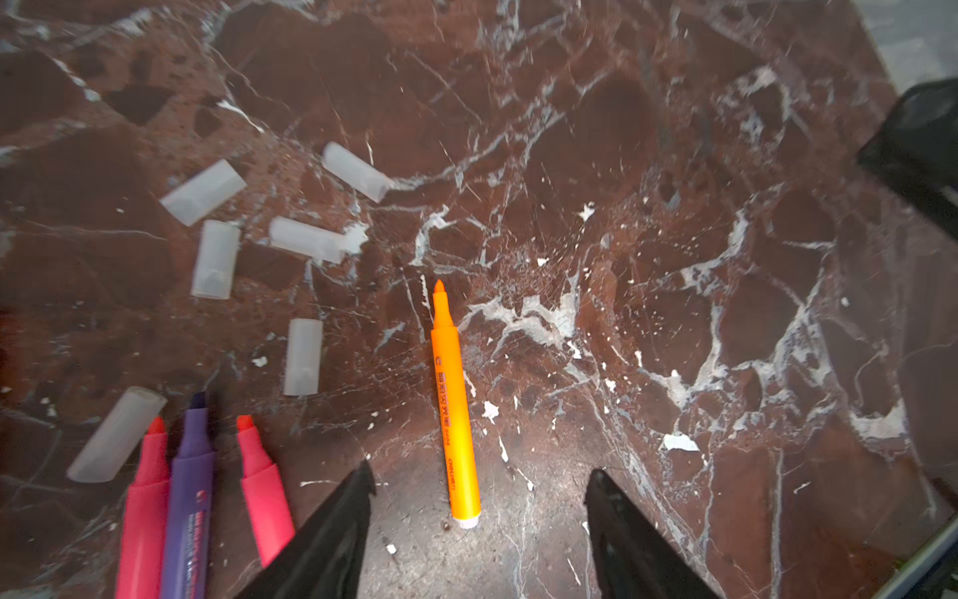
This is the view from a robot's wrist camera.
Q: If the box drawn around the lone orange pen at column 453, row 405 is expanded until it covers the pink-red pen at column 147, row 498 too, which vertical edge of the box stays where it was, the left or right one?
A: right
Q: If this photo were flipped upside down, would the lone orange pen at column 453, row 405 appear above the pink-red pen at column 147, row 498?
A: no
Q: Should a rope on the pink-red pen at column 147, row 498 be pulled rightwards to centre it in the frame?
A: yes
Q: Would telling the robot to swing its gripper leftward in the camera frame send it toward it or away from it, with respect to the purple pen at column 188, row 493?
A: toward it
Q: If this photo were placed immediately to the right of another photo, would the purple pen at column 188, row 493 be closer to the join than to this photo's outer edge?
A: yes
